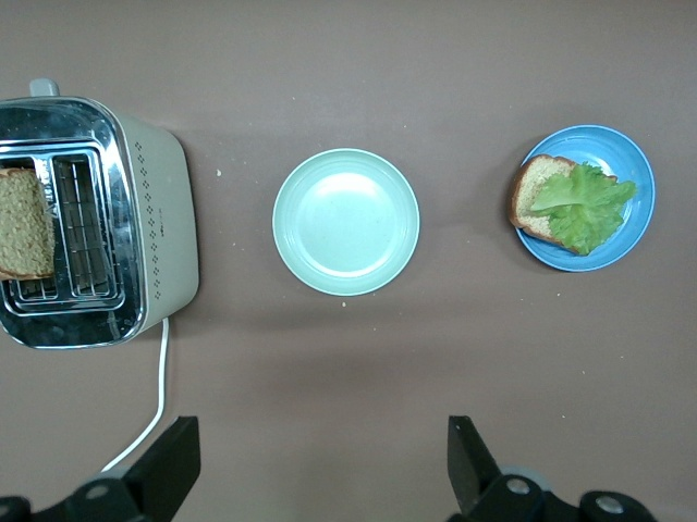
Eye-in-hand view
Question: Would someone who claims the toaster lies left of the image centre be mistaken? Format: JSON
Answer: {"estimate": "no"}

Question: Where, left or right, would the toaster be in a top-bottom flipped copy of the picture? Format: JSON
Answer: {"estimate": "left"}

